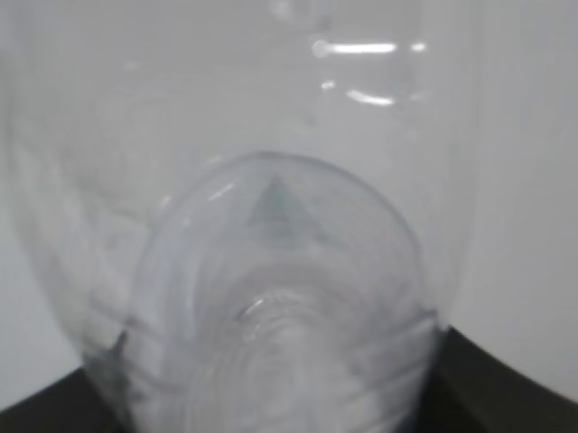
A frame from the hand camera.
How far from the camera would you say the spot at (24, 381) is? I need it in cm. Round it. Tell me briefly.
Depth: 29 centimetres.
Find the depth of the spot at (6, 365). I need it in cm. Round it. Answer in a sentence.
It's about 29 centimetres away.
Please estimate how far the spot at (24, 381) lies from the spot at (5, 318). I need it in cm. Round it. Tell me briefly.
~5 centimetres
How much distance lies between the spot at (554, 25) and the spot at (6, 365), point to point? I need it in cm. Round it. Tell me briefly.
roughly 46 centimetres
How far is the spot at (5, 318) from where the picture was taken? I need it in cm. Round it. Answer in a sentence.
It's about 32 centimetres away.
